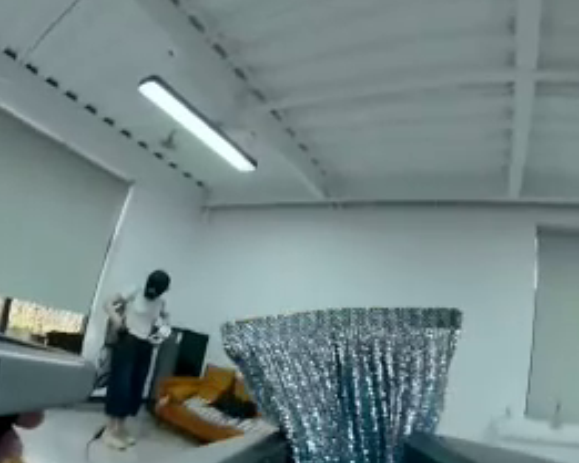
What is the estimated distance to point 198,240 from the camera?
4.534m

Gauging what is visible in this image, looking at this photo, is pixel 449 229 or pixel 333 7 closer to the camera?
pixel 333 7

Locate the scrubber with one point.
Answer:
(344, 455)

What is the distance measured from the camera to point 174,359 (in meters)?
3.474

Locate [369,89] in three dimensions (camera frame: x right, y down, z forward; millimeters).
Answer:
(514, -975, 2164)

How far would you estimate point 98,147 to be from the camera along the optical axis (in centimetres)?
344.7

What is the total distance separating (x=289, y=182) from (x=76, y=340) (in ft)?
9.588

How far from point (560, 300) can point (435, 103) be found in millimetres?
1929

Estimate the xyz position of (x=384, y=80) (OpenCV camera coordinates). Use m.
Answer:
(0.599, -1.013, 2.081)

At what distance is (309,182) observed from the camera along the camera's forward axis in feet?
10.821

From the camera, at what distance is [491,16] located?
4.559ft

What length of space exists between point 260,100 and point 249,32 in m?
0.645

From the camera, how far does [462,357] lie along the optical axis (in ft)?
7.838

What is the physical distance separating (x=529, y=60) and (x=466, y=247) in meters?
1.769

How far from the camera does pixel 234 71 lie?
2.330 meters

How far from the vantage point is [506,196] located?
2.545 metres

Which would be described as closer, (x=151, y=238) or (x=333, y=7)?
(x=333, y=7)

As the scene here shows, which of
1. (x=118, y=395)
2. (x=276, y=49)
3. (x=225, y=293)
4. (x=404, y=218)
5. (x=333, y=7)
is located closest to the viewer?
(x=333, y=7)
